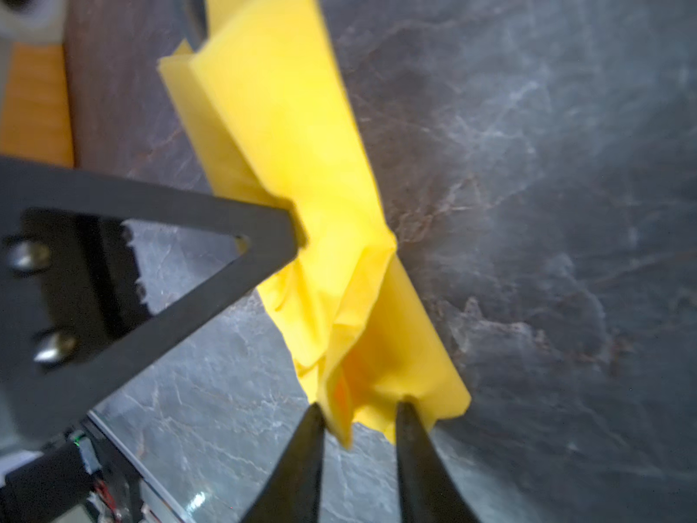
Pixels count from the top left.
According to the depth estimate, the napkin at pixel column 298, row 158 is 9.5 cm from the camera.
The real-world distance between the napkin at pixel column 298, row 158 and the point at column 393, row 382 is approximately 7.5 cm.
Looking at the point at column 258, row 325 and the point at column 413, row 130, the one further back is the point at column 258, row 325.
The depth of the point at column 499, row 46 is 7.2 cm.
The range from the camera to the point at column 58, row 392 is 7.3 cm.
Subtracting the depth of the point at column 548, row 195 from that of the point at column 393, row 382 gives 2.5 cm.
